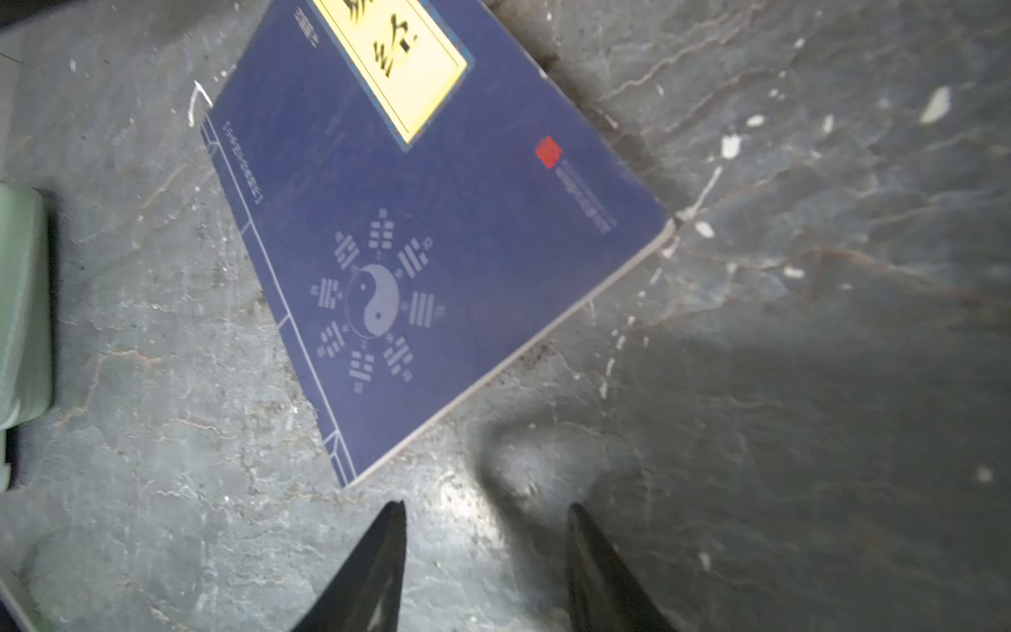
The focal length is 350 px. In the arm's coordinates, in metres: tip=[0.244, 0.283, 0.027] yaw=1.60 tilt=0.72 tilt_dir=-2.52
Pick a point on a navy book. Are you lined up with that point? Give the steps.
Navy book: at (440, 211)
Spot straight below the gripper: (503, 496)
Error right in the image ≈ -0.018 m
Error up in the image ≈ 0.085 m
Image right, in the arm's axes = (cos(yaw), sin(yaw)) = (cos(1.60), sin(1.60)) = (-0.029, 1.000)
Image up, in the arm's axes = (-sin(yaw), cos(yaw)) = (-1.000, -0.029)
Move = error right × image right + error up × image up = -0.018 × (-0.029, 1.000) + 0.085 × (-1.000, -0.029) = (-0.084, -0.020) m
Target = tip + move = (0.244, 0.283) + (-0.084, -0.020) = (0.160, 0.263) m
Length of the move = √((-0.084)² + (-0.020)²) = 0.086 m
Lined up (within 0.02 m)? 0.086 ≥ 0.02, so no
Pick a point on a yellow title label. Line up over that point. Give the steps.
Yellow title label: at (408, 62)
Spot straight below the gripper: (503, 496)
Error right in the image ≈ -0.027 m
Error up in the image ≈ 0.136 m
Image right, in the arm's axes = (cos(yaw), sin(yaw)) = (cos(1.60), sin(1.60)) = (-0.029, 1.000)
Image up, in the arm's axes = (-sin(yaw), cos(yaw)) = (-1.000, -0.029)
Move = error right × image right + error up × image up = -0.027 × (-0.029, 1.000) + 0.136 × (-1.000, -0.029) = (-0.135, -0.031) m
Target = tip + move = (0.244, 0.283) + (-0.135, -0.031) = (0.109, 0.252) m
Length of the move = √((-0.135)² + (-0.031)²) = 0.139 m
Lined up to begin with (within 0.02 m)? 0.139 ≥ 0.02, so no
